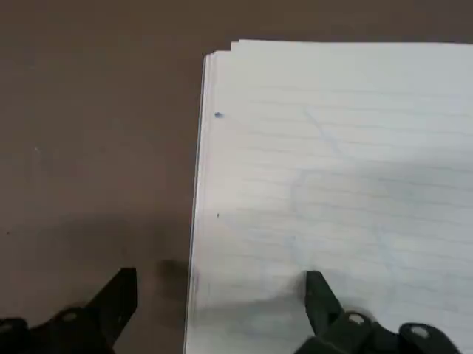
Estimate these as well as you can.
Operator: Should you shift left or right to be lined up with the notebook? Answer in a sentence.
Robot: I'd say right.
